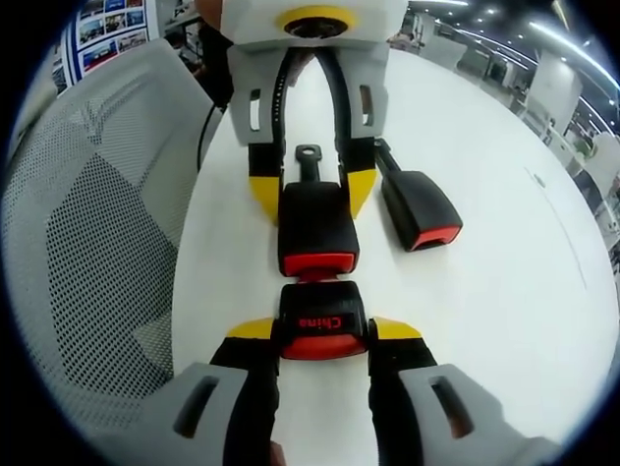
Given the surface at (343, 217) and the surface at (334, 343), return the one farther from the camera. The surface at (343, 217) is further.
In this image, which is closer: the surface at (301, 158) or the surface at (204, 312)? the surface at (204, 312)
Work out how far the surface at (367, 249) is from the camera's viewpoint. Depth: 0.166 m.
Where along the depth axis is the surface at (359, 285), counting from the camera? It's about 0.151 m away.
